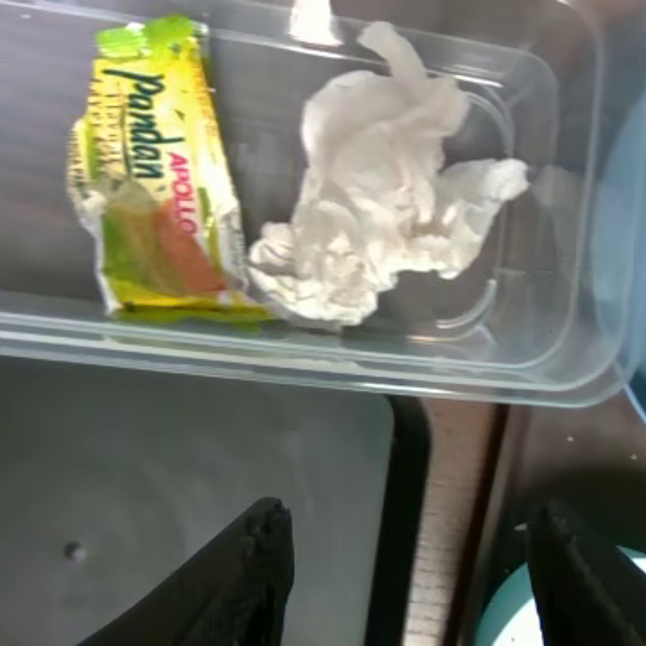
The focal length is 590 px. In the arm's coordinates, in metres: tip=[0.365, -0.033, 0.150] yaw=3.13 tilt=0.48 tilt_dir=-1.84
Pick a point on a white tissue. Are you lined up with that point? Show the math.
White tissue: at (393, 216)
Where the gripper would land: (357, 403)
Offset right in the image ~ 0.009 m
Offset up in the image ~ 0.072 m
Image right, in the arm's axes = (cos(yaw), sin(yaw)) = (cos(3.13), sin(3.13)) = (-1.000, 0.012)
Image up, in the arm's axes = (-sin(yaw), cos(yaw)) = (-0.012, -1.000)
Move = offset right * image right + offset up * image up = 0.009 * (-1.000, 0.012) + 0.072 * (-0.012, -1.000) = (-0.010, -0.072) m
Goal = tip + move = (0.365, -0.033) + (-0.010, -0.072) = (0.355, -0.105) m
Length of the move = sqrt((-0.010)**2 + (-0.072)**2) = 0.073 m
Lined up (within 0.02 m)? 0.073 >= 0.02, so no
